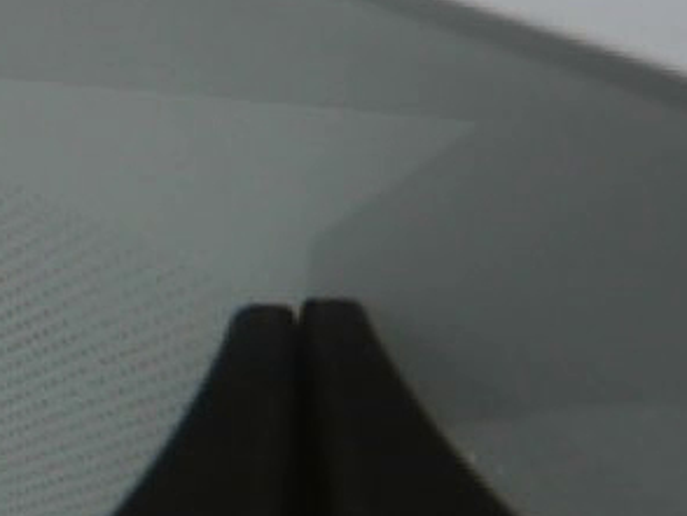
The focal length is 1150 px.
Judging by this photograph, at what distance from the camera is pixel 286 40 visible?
106 millimetres

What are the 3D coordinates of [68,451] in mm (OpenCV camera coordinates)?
(-36, 25, 157)

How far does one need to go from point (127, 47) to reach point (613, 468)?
0.062 m

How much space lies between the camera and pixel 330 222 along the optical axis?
11.4cm

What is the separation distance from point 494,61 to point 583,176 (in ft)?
0.040

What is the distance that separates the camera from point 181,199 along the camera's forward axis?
123mm

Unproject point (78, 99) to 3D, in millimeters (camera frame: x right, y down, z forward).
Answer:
(-29, -17, 124)

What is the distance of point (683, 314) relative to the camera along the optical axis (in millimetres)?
99

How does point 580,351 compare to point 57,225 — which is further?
point 57,225

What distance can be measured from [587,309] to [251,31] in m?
0.040

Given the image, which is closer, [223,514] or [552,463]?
[223,514]

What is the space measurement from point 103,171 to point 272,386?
0.130 feet

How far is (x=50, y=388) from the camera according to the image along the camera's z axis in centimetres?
15.2

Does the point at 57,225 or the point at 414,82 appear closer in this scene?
the point at 414,82

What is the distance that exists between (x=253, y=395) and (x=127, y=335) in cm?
4.4

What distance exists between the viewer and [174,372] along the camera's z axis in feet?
0.451

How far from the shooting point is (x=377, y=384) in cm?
10.1

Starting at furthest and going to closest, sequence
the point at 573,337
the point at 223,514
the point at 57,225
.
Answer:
the point at 57,225
the point at 573,337
the point at 223,514

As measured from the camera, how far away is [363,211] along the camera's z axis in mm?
111

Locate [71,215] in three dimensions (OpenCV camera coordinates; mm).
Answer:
(-32, -5, 134)

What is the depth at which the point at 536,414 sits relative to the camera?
112 mm

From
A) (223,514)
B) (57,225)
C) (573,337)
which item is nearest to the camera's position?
(223,514)
